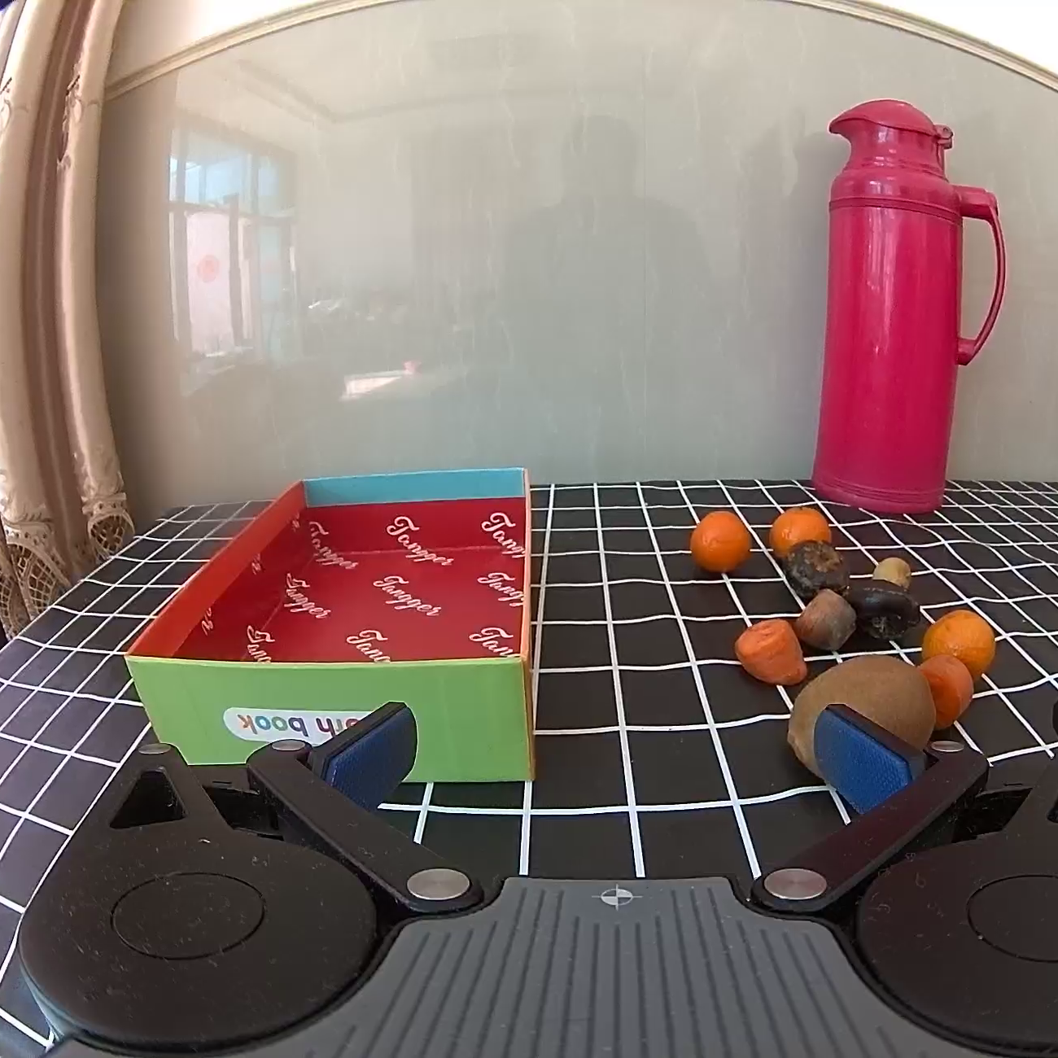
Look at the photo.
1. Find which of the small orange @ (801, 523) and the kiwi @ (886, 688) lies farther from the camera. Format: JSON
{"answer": "small orange"}
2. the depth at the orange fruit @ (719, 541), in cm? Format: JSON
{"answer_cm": 37.7}
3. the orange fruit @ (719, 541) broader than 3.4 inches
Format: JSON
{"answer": false}
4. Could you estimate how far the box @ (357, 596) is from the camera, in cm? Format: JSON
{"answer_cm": 35.0}
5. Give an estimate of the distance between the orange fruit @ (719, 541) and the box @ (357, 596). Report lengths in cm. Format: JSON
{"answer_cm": 22.8}
